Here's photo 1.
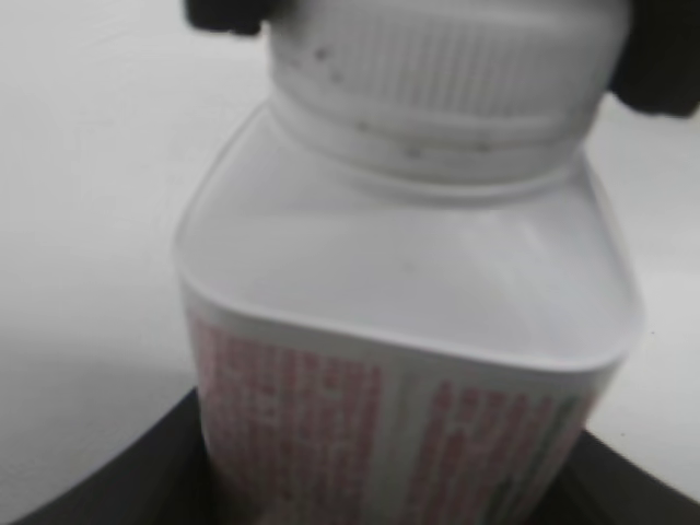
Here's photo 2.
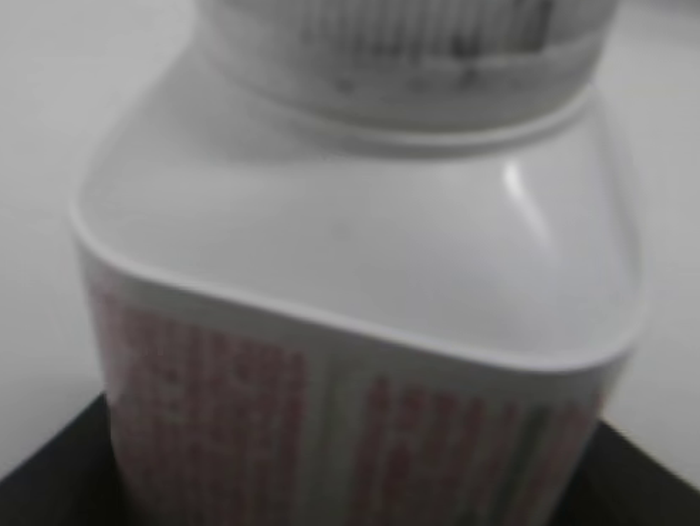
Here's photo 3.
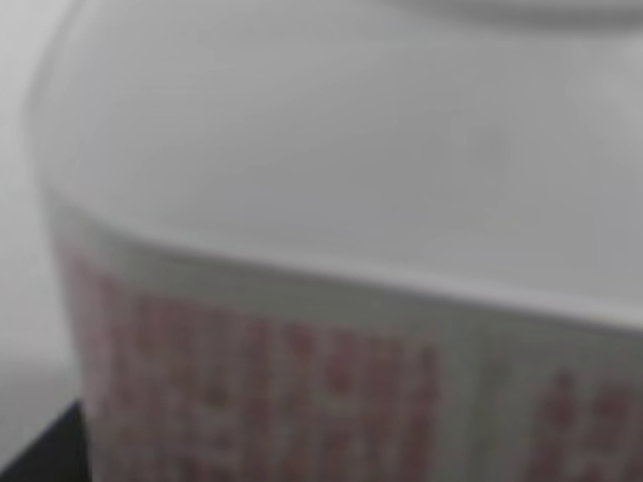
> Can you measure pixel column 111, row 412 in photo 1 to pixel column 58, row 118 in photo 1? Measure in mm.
It's about 160 mm.
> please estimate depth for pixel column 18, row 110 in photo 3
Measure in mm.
183 mm from the camera.
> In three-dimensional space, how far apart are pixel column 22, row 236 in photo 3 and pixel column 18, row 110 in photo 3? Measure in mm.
Straight line: 30 mm.
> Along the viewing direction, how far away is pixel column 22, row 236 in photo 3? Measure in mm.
163 mm from the camera.
